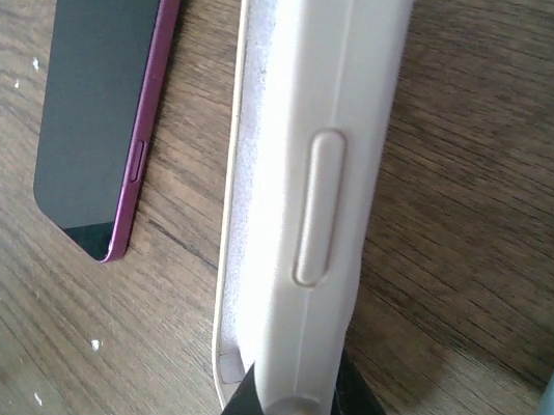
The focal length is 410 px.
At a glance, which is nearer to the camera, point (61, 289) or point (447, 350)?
point (447, 350)

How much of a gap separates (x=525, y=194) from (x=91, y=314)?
0.19 metres

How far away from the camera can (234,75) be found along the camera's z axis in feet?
0.45

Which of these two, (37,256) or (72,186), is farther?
(37,256)

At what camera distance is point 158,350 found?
0.558 feet

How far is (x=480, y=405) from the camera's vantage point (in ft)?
0.32

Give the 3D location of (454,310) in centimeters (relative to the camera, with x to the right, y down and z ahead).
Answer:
(4.5, 2.6, 10.0)

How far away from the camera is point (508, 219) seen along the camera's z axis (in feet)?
0.30

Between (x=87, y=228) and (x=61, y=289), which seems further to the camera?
(x=61, y=289)

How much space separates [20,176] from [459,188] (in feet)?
0.76

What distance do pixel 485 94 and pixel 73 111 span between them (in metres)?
0.16

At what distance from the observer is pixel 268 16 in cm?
11.6

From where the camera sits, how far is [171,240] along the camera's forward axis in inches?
6.34

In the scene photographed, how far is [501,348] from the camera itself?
0.307ft

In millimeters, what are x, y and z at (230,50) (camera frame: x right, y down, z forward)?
(-15, -53, 139)

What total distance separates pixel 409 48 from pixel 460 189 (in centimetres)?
3.9

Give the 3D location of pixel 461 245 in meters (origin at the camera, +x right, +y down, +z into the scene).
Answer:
(0.046, 0.009, 0.098)

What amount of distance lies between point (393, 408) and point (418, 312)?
3.0 centimetres

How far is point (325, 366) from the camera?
0.178 feet

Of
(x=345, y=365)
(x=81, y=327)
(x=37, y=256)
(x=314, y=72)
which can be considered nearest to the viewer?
(x=314, y=72)

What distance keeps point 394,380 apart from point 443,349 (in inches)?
0.69

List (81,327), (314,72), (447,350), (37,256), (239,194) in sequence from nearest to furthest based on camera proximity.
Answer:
(314,72)
(447,350)
(239,194)
(81,327)
(37,256)

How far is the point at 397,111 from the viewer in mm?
106
